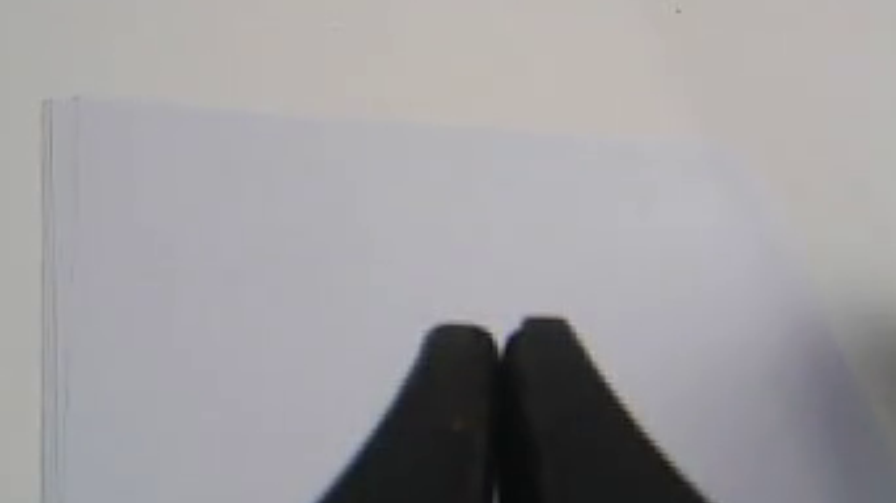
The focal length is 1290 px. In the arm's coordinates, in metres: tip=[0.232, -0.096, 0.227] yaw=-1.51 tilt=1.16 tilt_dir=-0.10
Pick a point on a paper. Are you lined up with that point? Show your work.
Paper: pixel (250, 271)
Going straight down, the gripper lands: below the picture
Error right in the picture ≈ 0.010 m
Error up in the picture ≈ 0.216 m
Picture right, in the arm's axes = (cos(yaw), sin(yaw)) = (cos(-1.51), sin(-1.51)) = (0.061, -0.998)
Picture up, in the arm's axes = (-sin(yaw), cos(yaw)) = (0.998, 0.061)
Move = error right × picture right + error up × picture up = 0.010 × (0.061, -0.998) + 0.216 × (0.998, 0.061) = (0.216, 0.003) m
Goal = tip + move = (0.232, -0.096) + (0.216, 0.003) = (0.448, -0.093) m
Length of the move = √(0.216² + 0.003²) = 0.216 m
Lined up (within 0.02 m)? 0.216 ≥ 0.02, so no
